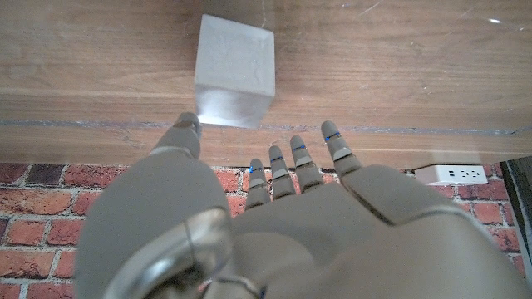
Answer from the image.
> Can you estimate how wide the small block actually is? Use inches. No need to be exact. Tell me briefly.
Around 2 in across.
